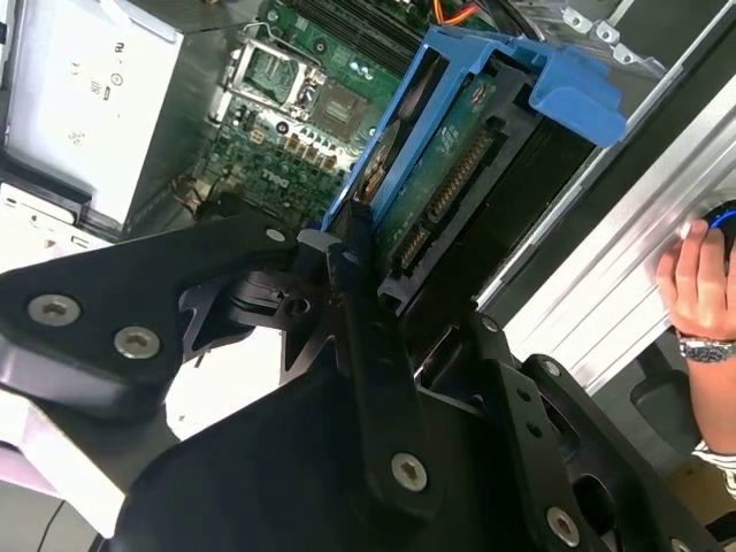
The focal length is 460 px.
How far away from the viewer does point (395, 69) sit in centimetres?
37.3

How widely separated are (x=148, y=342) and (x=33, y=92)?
0.27 meters

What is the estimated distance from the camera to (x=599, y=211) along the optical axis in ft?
0.89

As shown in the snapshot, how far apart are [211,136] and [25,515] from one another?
51.31 inches

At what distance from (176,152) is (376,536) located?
33.8 cm

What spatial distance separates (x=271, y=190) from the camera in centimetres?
43.4

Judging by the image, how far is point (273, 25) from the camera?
0.36 m

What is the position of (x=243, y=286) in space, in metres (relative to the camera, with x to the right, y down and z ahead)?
(-0.028, 0.003, 0.104)

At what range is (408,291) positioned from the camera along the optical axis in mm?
124

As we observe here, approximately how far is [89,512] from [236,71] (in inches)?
14.03

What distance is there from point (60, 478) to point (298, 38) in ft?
1.23

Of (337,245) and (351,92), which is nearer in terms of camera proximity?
(337,245)

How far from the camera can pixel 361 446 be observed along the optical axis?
0.06 m

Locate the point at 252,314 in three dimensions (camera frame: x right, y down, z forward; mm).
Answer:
(-26, 9, 106)

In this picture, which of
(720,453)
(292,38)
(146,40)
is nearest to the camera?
(146,40)

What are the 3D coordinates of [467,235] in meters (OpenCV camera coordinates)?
(0.026, -0.010, 0.115)

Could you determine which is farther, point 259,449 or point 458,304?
point 458,304

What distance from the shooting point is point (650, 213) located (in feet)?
1.51

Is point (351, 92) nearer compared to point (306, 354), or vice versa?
point (306, 354)

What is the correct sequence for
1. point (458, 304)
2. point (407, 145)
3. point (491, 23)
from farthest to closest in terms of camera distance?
point (491, 23) → point (407, 145) → point (458, 304)

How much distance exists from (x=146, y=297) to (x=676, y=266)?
1.666 feet

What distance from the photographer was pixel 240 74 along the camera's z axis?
1.180 feet

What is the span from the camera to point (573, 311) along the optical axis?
52.3cm
